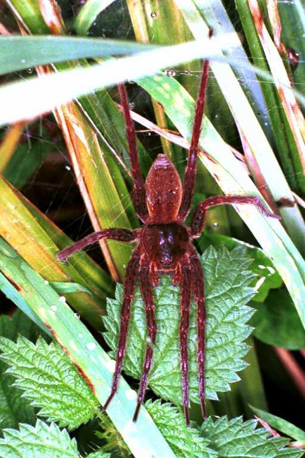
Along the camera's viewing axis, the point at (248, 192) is 112 millimeters out.
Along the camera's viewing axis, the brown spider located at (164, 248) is 118 millimeters out.
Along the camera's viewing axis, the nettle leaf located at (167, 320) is 114 millimeters out.
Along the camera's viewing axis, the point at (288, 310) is 124 millimeters out.
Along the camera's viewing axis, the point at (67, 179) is 134 millimeters out.
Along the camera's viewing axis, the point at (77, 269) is 120 millimeters out.
